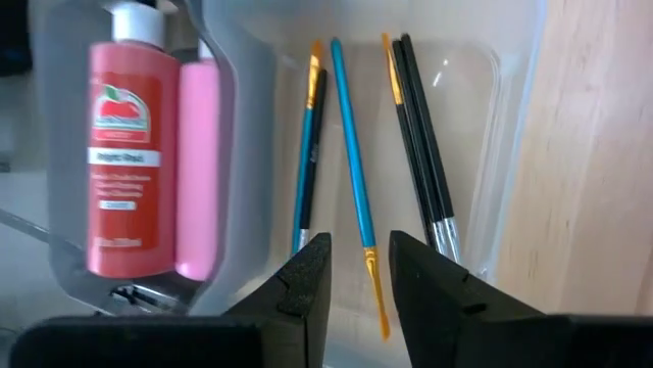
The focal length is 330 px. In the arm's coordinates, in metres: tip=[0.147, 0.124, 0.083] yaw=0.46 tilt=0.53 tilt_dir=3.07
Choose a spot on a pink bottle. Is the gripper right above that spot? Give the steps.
Pink bottle: at (198, 204)
Where the gripper would land: (418, 207)
Error right in the picture ≈ -0.122 m
Error up in the picture ≈ 0.000 m
Picture right, in the arm's axes = (cos(yaw), sin(yaw)) = (cos(0.46), sin(0.46)) = (0.896, 0.444)
Picture up, in the arm's axes = (-sin(yaw), cos(yaw)) = (-0.444, 0.896)
Move = error right × picture right + error up × picture up = -0.122 × (0.896, 0.444) + 0.000 × (-0.444, 0.896) = (-0.109, -0.054) m
Target = tip + move = (0.147, 0.124) + (-0.109, -0.054) = (0.038, 0.070) m
Distance to move = √((-0.109)² + (-0.054)²) = 0.122 m
Lined up (within 0.02 m)? 0.122 ≥ 0.02, so no
